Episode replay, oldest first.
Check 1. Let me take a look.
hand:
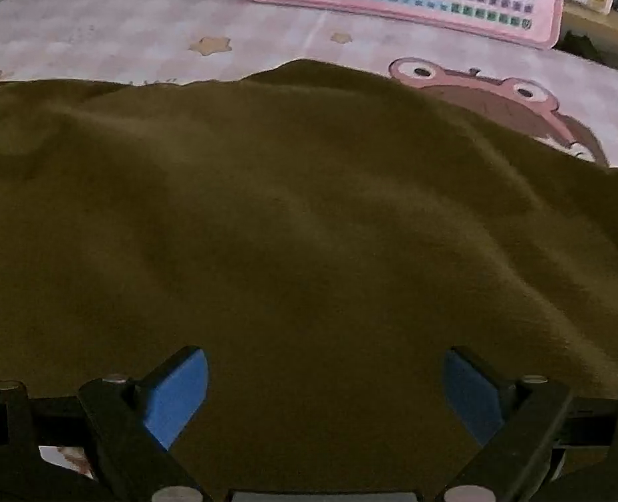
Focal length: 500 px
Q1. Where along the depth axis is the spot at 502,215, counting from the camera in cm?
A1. 25.6 cm

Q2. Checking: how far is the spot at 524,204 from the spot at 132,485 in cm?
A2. 25.4 cm

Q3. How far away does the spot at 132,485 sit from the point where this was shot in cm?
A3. 6.0 cm

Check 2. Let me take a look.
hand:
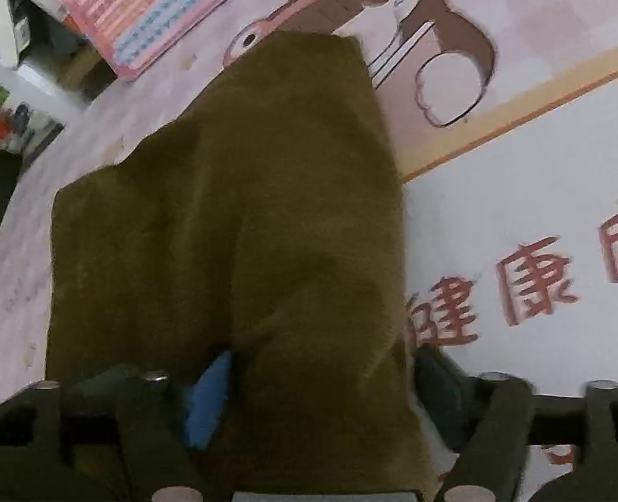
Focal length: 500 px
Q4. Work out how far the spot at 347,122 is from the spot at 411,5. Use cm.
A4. 16.8 cm

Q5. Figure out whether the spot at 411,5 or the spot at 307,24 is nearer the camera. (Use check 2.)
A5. the spot at 411,5

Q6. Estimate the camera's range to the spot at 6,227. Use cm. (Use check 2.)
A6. 64.8 cm

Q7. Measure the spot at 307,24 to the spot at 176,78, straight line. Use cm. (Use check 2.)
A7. 16.8 cm

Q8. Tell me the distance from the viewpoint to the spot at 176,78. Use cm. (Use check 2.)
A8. 46.3 cm

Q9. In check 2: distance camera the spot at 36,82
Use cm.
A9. 53.1 cm

